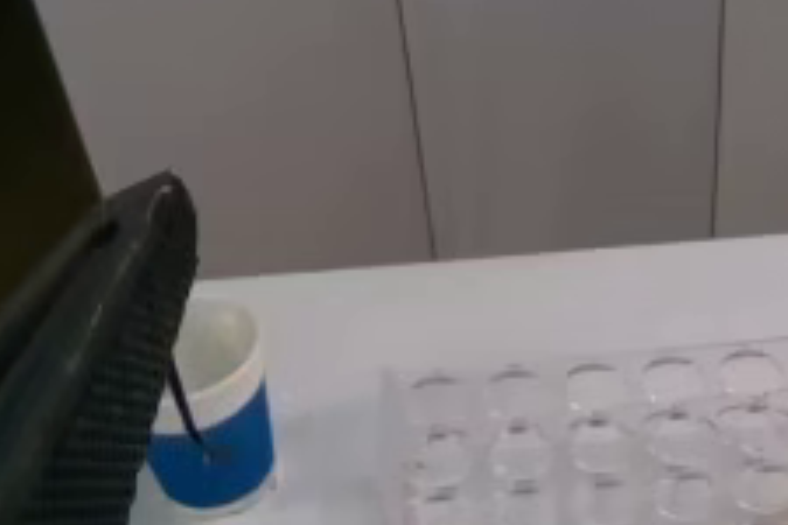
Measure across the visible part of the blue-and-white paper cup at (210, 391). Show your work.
True size: about 10.4 cm
Endpoints: (210, 302), (210, 512)
Size in pixels = 512 - 302 = 210 px
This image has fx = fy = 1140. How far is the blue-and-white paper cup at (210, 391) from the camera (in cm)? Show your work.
Depth = focal length * true size / size in pixels = 1140 * 10.4 / 210 = 56.5 cm
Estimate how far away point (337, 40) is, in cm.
137.1
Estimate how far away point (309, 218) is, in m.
1.495
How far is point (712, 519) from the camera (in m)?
0.505
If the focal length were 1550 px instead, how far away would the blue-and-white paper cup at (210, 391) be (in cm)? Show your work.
Depth = focal length * true size / size in pixels = 1550 * 10.4 / 210 = 76.8 cm
